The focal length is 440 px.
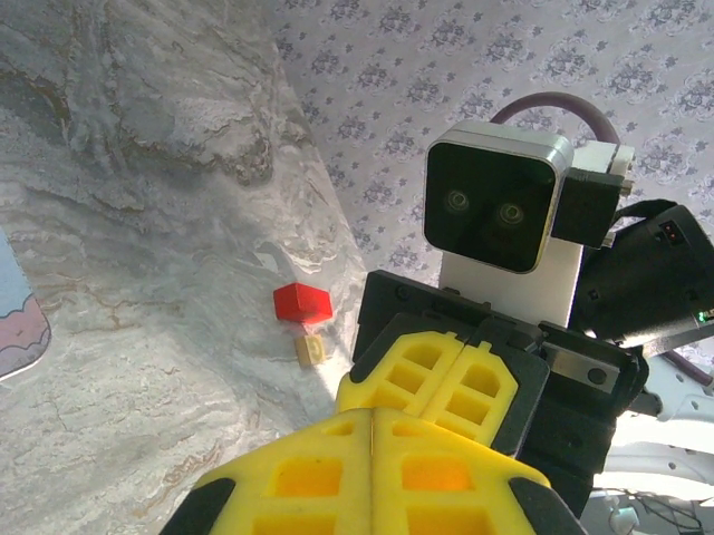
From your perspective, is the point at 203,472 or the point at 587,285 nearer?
the point at 587,285

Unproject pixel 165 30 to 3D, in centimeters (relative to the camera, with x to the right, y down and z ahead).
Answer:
(-19.6, -23.6, 43.1)

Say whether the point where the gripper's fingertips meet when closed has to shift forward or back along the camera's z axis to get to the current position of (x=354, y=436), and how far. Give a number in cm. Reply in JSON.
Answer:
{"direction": "back", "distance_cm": 1.7}

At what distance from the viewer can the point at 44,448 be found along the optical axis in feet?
0.75

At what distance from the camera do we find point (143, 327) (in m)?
0.30

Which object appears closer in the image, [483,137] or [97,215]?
[483,137]

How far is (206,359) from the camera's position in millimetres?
343

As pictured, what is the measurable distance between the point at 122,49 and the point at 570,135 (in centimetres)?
55.4

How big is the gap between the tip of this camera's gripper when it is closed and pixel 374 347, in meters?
0.05

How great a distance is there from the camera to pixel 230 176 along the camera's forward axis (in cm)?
44.7

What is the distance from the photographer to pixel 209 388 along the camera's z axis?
336 mm

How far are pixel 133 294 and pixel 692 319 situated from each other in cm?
32.5

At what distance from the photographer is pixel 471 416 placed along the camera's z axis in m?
0.12

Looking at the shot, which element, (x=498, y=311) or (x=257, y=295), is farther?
(x=257, y=295)

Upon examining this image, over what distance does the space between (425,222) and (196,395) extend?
0.25 m

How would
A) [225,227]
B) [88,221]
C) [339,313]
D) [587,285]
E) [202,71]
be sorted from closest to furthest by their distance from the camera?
[587,285]
[88,221]
[225,227]
[202,71]
[339,313]

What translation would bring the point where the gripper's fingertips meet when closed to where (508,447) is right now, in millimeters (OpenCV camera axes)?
(35, 10, 17)

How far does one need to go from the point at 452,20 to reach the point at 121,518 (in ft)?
2.30

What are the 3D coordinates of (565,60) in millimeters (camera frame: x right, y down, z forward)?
(283, -290, 606)

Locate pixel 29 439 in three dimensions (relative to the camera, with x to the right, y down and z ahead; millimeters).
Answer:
(-172, 89, 224)

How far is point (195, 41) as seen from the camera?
47.1 centimetres

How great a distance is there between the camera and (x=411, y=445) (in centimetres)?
7.2

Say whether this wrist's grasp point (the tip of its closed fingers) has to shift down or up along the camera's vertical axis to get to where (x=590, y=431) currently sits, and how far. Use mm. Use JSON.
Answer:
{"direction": "down", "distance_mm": 21}

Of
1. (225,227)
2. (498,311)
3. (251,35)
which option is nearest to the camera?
(498,311)

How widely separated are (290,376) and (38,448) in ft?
0.73

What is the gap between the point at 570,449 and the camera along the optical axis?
0.498ft

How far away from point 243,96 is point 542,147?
0.47 m
